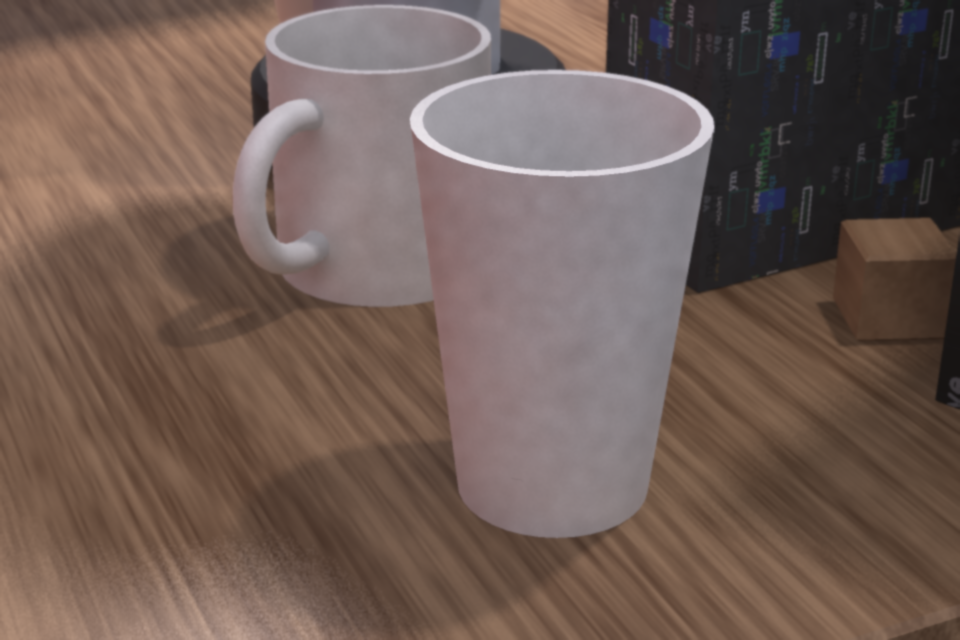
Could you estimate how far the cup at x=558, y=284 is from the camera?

It's 15.1 inches away.

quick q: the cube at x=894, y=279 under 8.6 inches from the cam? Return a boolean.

false

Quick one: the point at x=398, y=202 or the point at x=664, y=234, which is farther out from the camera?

I think the point at x=398, y=202.

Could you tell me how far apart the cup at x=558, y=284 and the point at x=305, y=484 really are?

Around 4.2 inches, point to point.

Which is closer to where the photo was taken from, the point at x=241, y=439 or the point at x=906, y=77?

The point at x=241, y=439, I think.

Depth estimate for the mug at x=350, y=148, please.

20.5 inches, roughly.

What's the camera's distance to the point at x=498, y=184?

About 14.7 inches.

